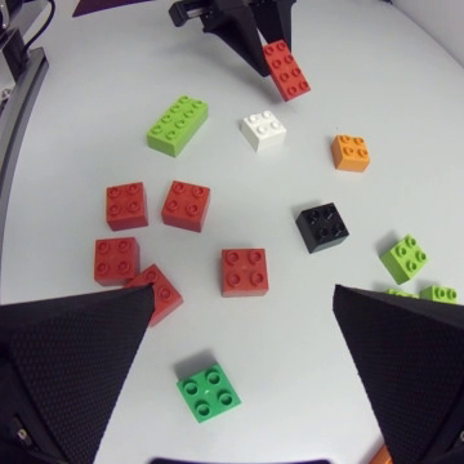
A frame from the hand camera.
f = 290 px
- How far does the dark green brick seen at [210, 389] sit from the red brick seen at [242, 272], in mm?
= 83
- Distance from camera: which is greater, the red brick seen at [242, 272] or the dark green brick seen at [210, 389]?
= red brick
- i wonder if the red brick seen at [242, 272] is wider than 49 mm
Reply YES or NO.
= NO
